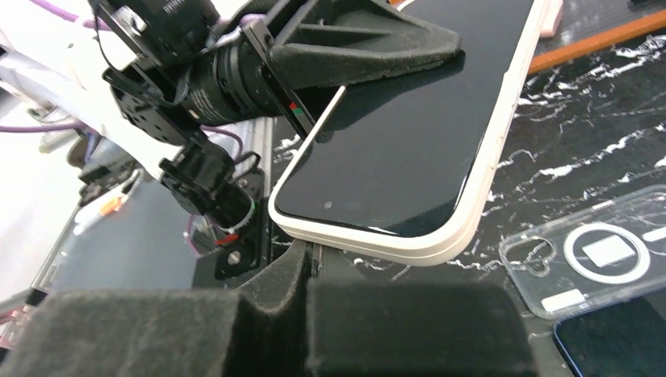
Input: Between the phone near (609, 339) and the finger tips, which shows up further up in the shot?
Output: The finger tips
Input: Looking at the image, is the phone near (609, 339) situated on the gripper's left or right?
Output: Right
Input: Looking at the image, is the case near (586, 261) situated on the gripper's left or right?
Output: Right
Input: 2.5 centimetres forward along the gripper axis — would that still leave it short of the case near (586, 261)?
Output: Yes
